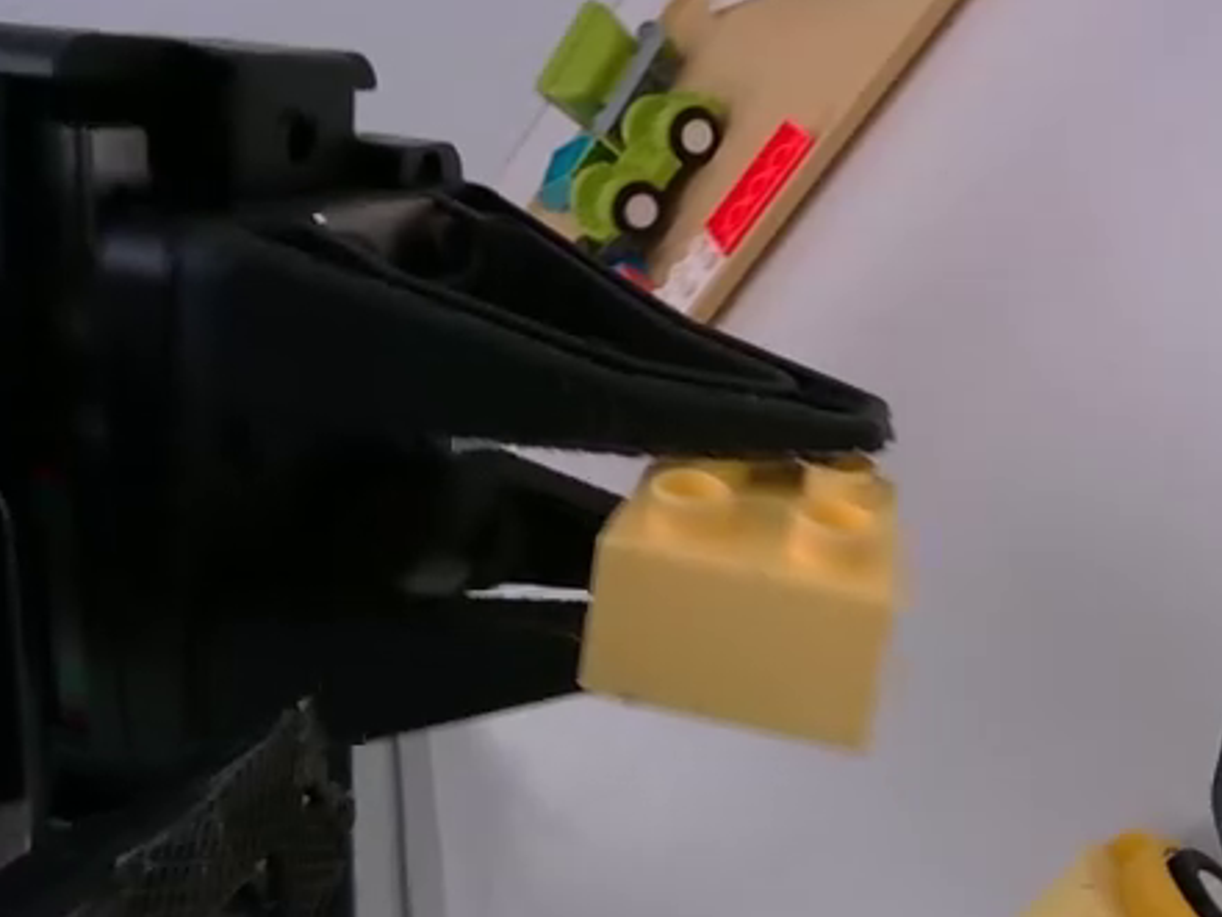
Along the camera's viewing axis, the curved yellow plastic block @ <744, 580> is 11.6 cm out.
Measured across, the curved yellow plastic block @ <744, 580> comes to 3.2 cm.
